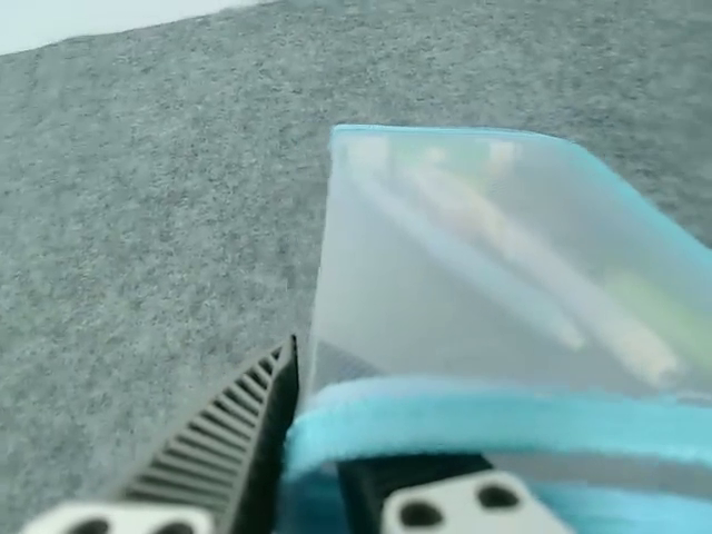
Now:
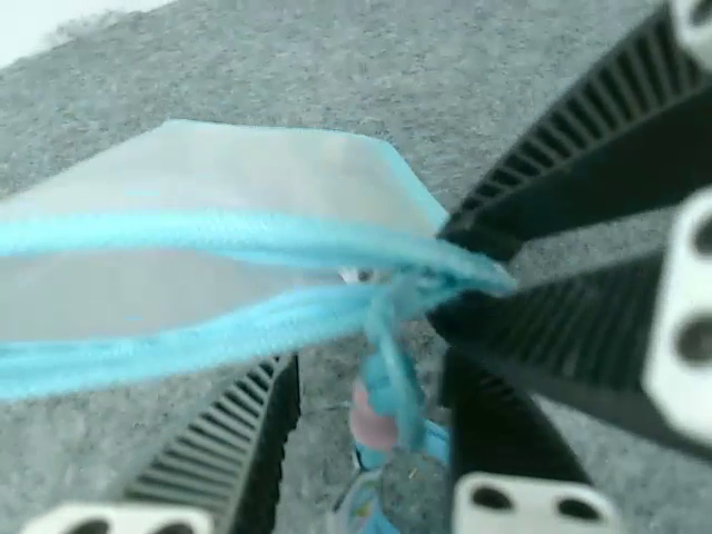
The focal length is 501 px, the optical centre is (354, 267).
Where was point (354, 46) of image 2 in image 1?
[569, 57]
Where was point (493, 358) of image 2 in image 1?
on the gripper
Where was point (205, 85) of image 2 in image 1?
[403, 68]
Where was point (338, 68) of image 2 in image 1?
[548, 77]
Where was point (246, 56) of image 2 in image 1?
[450, 47]
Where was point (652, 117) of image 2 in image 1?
on the gripper
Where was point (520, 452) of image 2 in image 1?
on the gripper
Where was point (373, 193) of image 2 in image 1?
[580, 218]
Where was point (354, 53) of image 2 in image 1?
[568, 65]
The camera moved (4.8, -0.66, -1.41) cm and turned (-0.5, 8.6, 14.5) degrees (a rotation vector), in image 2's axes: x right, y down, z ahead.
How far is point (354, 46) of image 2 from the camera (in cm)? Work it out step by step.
In image 1: (569, 57)
Lens distortion: small
Corrected for the turn = (569, 57) rotated by (0.5, -8.6, -14.5) degrees = (430, 25)
Disparity in x = 430 - 354 = 76 px
Pixels from centre = 430 - 354 = 76 px
Depth = (focal length · move right - pixels from centre · move ahead) / disparity = (501 · 4.8 - 76 · (-1.41)) / 76 = (2404.8 - (-107.16)) / 76 = 2511.96 / 76 = 33.1 cm
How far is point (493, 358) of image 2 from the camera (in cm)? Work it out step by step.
In image 1: it moves with the camera, so can't triangulate
Depth ≈ 8.1 cm
